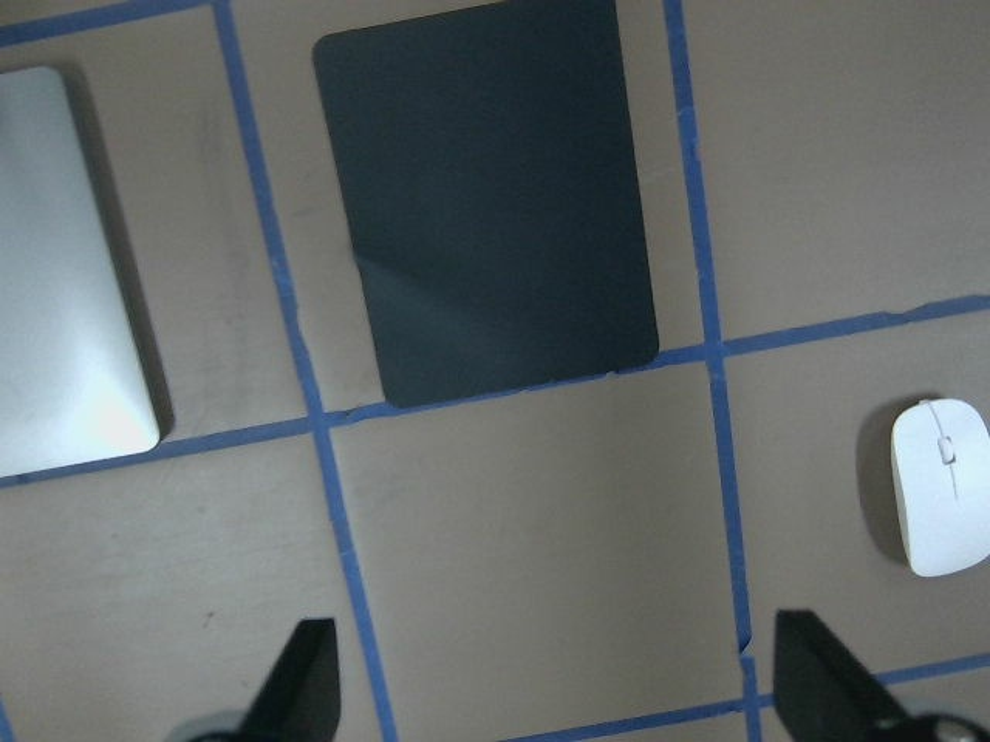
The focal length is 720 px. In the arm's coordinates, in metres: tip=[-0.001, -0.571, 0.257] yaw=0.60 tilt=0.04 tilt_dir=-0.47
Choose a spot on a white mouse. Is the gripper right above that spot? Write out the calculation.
White mouse: pixel (939, 441)
Going straight down, the gripper lands at: (510, 402)
Error right in the picture ≈ 0.250 m
Error up in the picture ≈ -0.027 m
Picture right, in the arm's axes = (cos(yaw), sin(yaw)) = (cos(0.60), sin(0.60)) = (0.825, 0.565)
Picture up, in the arm's axes = (-sin(yaw), cos(yaw)) = (-0.565, 0.825)
Move = error right × picture right + error up × picture up = 0.250 × (0.825, 0.565) + (-0.027) × (-0.565, 0.825) = (0.222, 0.119) m
Target = tip + move = (-0.001, -0.571) + (0.222, 0.119) = (0.221, -0.452) m
Distance to move = √(0.222² + 0.119²) = 0.252 m
Lined up (within 0.02 m)? 0.252 ≥ 0.02, so no
